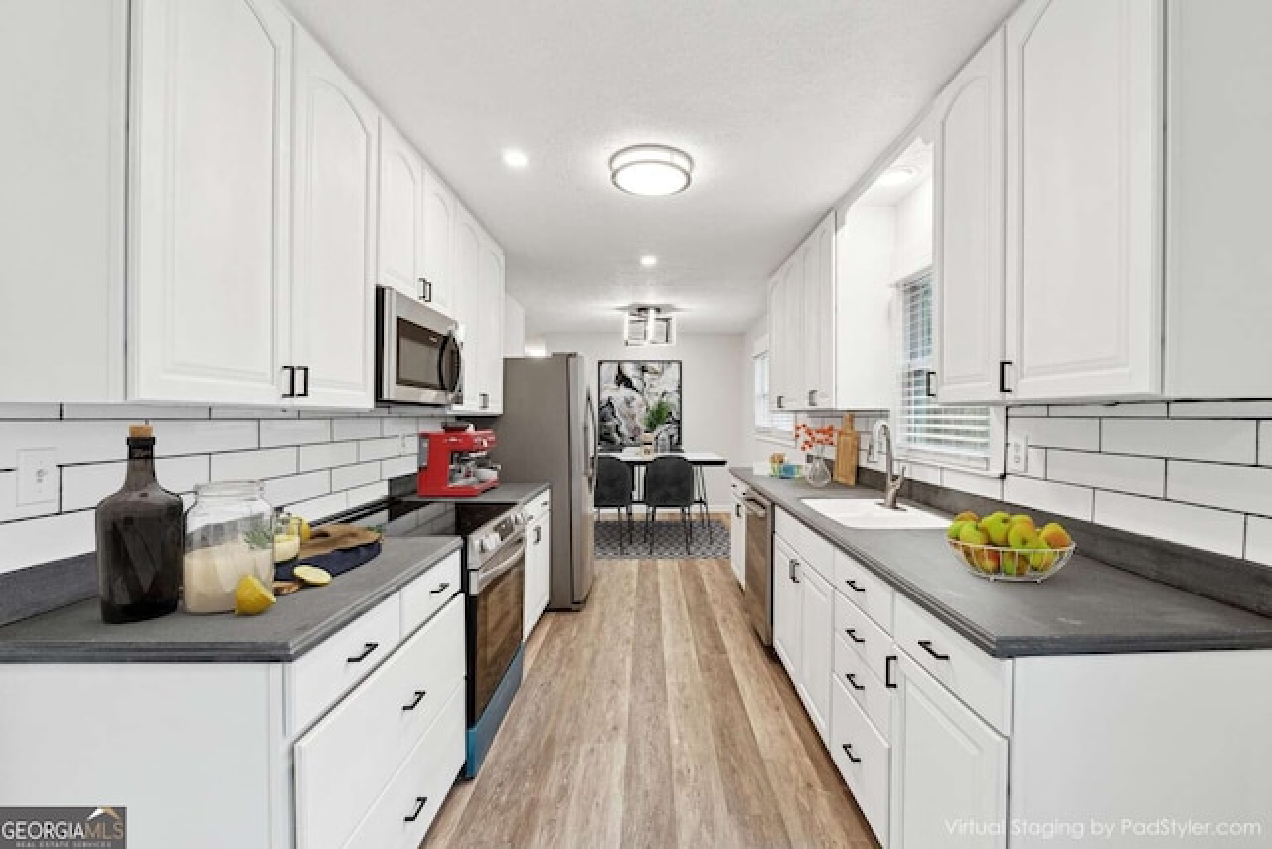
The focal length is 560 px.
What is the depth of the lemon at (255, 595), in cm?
115.7
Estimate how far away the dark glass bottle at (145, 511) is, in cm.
110.3
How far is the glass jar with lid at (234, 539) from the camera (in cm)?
118.4
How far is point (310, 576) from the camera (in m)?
1.38
